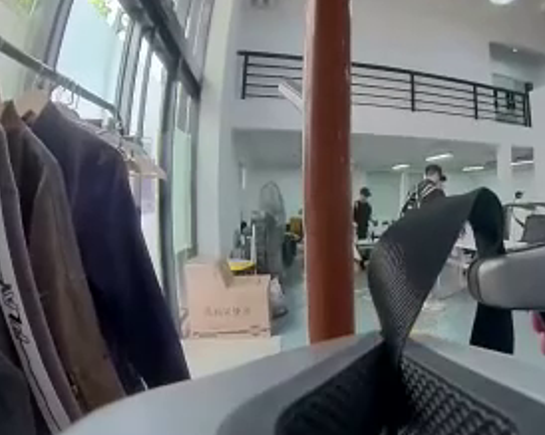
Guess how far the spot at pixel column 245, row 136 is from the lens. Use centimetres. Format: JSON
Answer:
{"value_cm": 464.8}
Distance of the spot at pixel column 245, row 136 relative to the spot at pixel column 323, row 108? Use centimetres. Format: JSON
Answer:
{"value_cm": 464.6}
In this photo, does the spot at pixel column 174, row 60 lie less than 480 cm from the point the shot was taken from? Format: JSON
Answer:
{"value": true}
